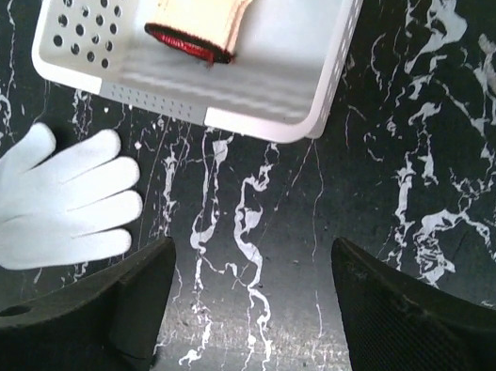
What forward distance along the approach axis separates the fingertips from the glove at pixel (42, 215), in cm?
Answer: 13.2 cm along the approach axis.
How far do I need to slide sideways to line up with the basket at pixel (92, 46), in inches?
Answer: Roughly 5.2 in to the left for the basket at pixel (92, 46).
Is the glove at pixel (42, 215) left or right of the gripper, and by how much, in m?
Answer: 0.206 m to the left or so.
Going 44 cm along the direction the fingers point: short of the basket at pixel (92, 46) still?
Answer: No
